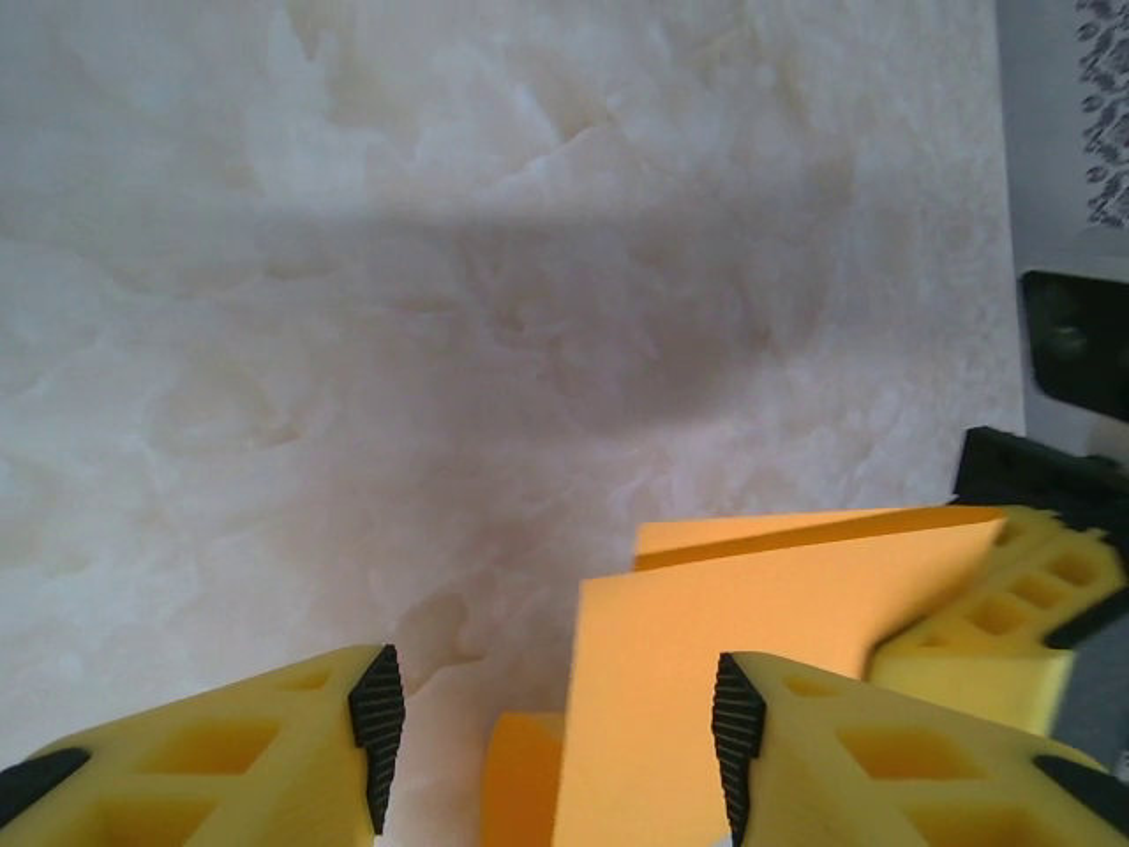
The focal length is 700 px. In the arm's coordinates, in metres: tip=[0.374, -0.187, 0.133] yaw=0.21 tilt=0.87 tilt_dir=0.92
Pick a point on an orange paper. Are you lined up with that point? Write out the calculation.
Orange paper: at (814, 604)
Where the gripper would land if it went straight down: (256, 581)
Error right in the image: about 0.076 m
Error up in the image: about 0.000 m
Image right, in the arm's axes = (cos(yaw), sin(yaw)) = (cos(0.21), sin(0.21)) = (0.978, 0.208)
Image up, in the arm's axes = (-sin(yaw), cos(yaw)) = (-0.208, 0.978)
Move = error right * image right + error up * image up = 0.076 * (0.978, 0.208) + 0.000 * (-0.208, 0.978) = (0.074, 0.016) m
Goal = tip + move = (0.374, -0.187) + (0.074, 0.016) = (0.448, -0.171) m
Distance to move = sqrt(0.074^2 + 0.016^2) = 0.076 m
Lined up (within 0.02 m)? 0.076 >= 0.02, so no
